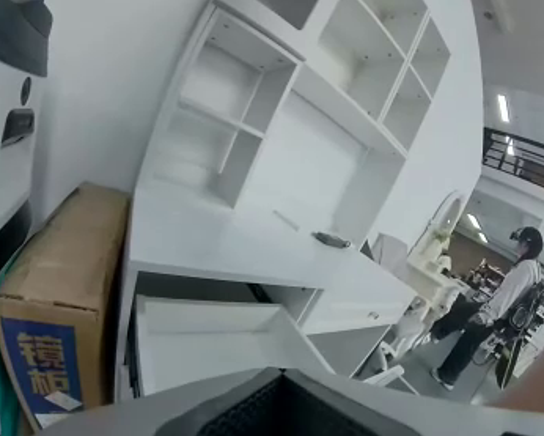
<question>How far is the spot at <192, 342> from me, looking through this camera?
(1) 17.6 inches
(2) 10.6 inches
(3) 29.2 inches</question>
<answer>1</answer>
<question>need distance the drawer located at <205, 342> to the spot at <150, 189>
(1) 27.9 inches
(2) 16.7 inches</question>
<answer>2</answer>
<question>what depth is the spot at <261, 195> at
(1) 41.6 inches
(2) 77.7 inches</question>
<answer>1</answer>
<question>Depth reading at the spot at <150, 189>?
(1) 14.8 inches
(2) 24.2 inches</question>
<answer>2</answer>
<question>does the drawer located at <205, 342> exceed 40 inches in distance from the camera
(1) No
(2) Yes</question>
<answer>1</answer>
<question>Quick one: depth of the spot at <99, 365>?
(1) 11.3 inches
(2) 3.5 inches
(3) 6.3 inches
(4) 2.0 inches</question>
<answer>1</answer>
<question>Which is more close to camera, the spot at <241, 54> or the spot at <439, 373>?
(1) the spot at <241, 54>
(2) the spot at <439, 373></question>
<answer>1</answer>
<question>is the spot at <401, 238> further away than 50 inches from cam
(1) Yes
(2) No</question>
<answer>1</answer>
